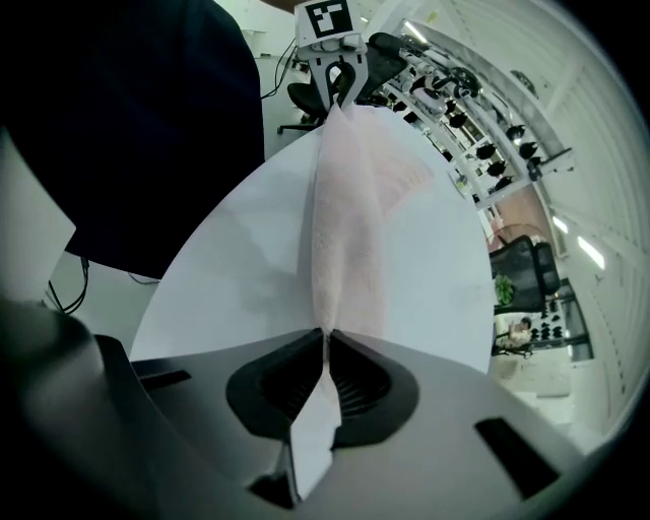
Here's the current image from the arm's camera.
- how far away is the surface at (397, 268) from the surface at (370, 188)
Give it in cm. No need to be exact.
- 11cm
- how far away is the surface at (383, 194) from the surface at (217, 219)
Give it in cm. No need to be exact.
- 22cm
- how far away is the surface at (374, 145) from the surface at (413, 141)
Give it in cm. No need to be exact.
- 32cm
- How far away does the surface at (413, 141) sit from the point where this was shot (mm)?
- 424mm
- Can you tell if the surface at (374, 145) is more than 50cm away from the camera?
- no
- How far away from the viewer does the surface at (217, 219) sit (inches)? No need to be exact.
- 5in
